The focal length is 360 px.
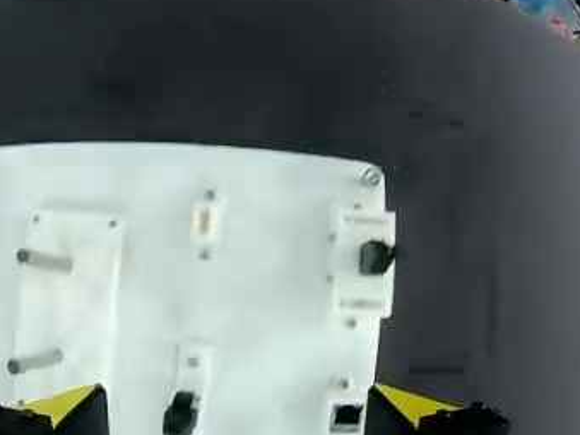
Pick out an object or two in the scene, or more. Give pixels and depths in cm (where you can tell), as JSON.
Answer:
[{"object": "USB connector", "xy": [373, 257], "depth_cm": 14.2}, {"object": "board", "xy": [255, 190], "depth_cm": 19.1}, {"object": "Ethernet cable", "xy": [177, 422]}]

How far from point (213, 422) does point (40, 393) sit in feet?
0.33

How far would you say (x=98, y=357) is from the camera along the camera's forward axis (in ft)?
0.51

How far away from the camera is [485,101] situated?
23.6 centimetres

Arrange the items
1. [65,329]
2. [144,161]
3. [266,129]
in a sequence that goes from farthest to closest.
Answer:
[266,129]
[144,161]
[65,329]

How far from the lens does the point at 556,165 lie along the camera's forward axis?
0.767 feet

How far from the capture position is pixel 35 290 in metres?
0.16

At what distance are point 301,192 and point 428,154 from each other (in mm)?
90

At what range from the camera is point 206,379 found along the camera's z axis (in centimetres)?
16.3

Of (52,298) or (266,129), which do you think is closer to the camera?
(52,298)

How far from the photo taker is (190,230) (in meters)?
0.18

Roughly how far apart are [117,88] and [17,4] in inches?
7.15

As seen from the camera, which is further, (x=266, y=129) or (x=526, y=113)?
(x=526, y=113)

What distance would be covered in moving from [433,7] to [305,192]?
215 millimetres

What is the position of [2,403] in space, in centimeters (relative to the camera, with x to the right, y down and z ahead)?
(-17.1, 10.6, 14.4)

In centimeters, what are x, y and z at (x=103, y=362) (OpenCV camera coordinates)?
(-9.5, 7.2, 15.6)

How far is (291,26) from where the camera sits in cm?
23.1

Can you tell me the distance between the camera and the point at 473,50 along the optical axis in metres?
0.25
